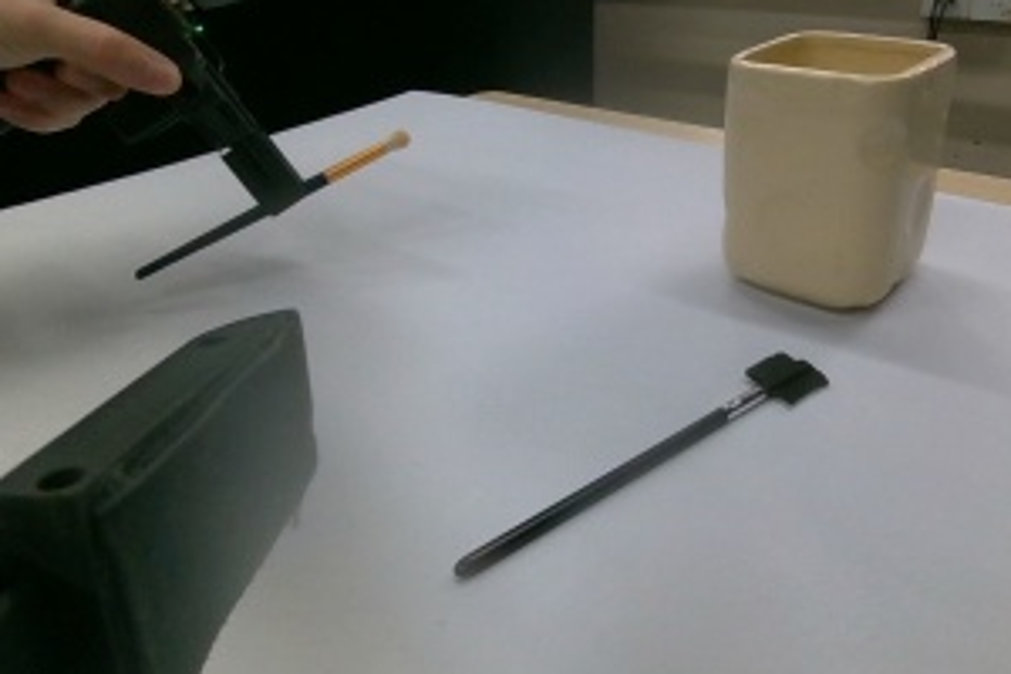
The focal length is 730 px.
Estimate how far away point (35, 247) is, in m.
0.456
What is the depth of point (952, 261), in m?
0.382
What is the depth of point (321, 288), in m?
0.390
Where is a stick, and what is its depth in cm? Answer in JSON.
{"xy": [645, 466], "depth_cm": 25.9}
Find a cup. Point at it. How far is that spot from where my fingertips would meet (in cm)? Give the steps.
Where the fingertips would meet: pixel (656, 327), depth ~ 11.2 cm
Cup: pixel (837, 166), depth ~ 30.4 cm
Ahead = object depth - fingertip depth = 30.4 - 11.2 = 19.2 cm
Right of the fingertips ~ 9.0 cm
Down from the fingertips ~ -5.5 cm
Distance = sqrt(ahead**2 + right**2 + down**2) = sqrt(19.2**2 + 9.0**2 + (-5.5)**2) = 21.9 cm
